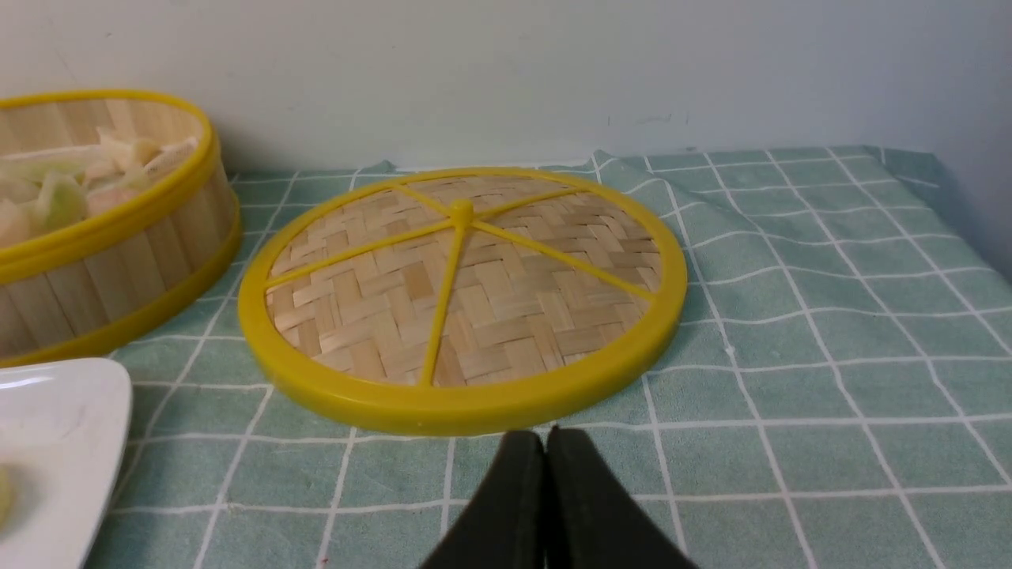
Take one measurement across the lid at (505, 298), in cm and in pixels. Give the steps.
Actual size ≈ 24.3 cm
Edges: (241, 319), (687, 285)
Size in the image = √((687 - 241)² + (319 - 285)²) = 447 px
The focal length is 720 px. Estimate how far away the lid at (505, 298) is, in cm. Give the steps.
Depth = focal length × actual size / size in the image = 720 × 24.3 / 447 = 39.1 cm
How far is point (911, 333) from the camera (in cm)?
37.5
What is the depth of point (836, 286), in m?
0.409
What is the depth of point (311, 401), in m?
0.344
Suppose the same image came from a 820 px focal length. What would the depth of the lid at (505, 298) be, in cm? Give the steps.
Depth = focal length × actual size / size in the image = 820 × 24.3 / 447 = 44.6 cm
